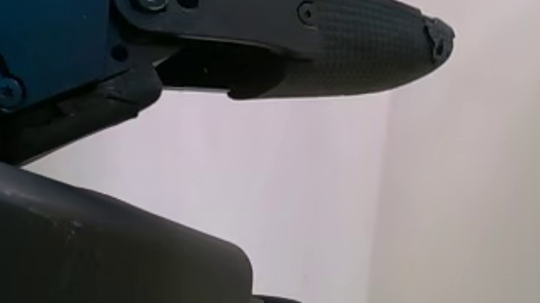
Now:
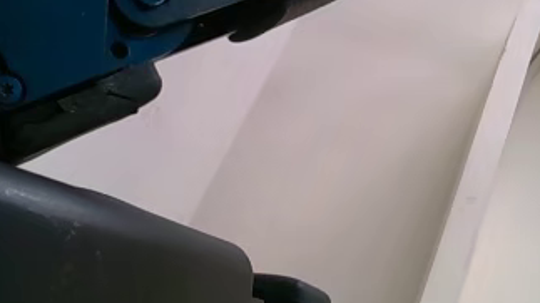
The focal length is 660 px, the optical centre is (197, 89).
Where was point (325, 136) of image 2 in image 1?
[473, 95]
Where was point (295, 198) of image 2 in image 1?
[468, 168]
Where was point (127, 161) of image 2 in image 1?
[315, 196]
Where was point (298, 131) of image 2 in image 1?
[444, 100]
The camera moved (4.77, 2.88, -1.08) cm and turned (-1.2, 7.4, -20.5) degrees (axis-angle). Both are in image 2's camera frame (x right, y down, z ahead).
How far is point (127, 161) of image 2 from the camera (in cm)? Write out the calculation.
Match in image 1: (315, 196)
Lens distortion: small
Without the rotation = (315, 196) rotated by (1.2, -7.4, 20.5) degrees = (188, 200)
Disparity in x = 188 - 127 = 61 px
Pixels from centre = 188 - 197 = -9 px
Depth = (focal length * move right - pixels from centre * move ahead) / disparity = (660 * 4.77 - (-9) * (-1.08)) / 61 = (3148.2 - 9.72) / 61 = 3138.48 / 61 = 51.5 cm
